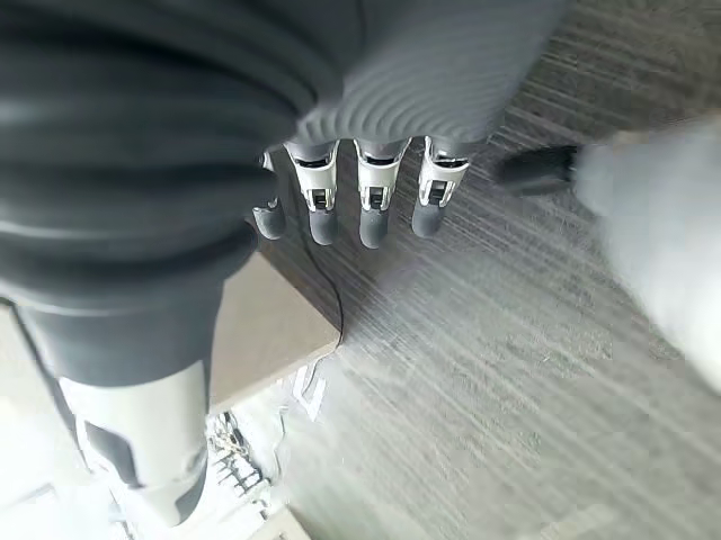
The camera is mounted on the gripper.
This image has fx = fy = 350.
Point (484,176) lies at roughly 70 cm from the camera.
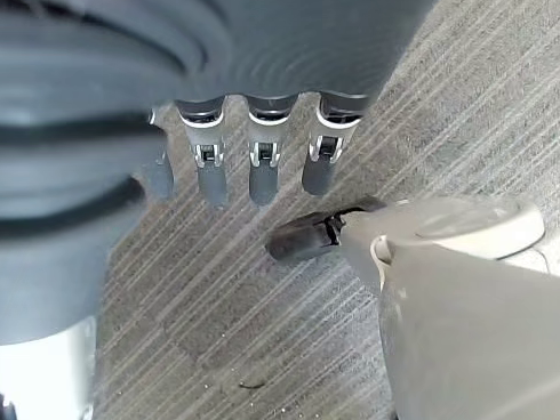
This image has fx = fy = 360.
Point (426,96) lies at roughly 57 cm from the camera.
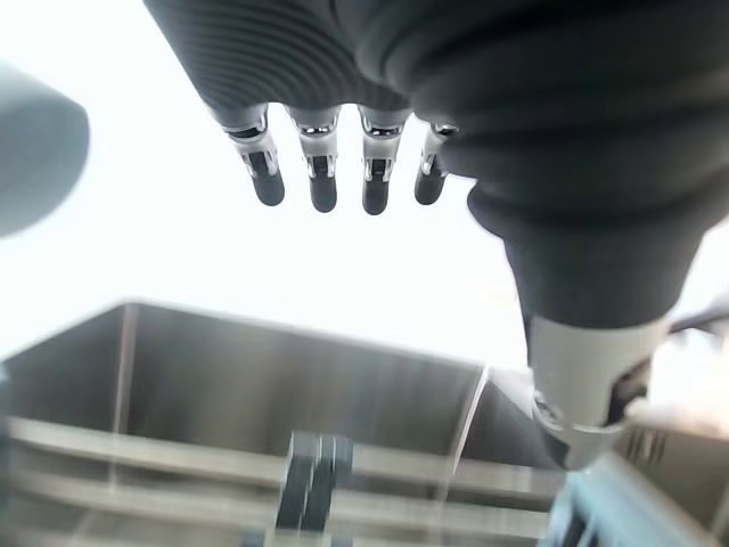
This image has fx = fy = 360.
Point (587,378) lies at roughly 8 cm from the camera.
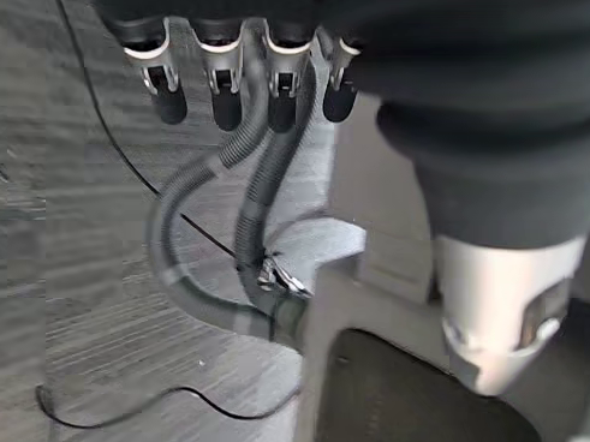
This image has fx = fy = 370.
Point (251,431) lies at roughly 128 cm from the camera.
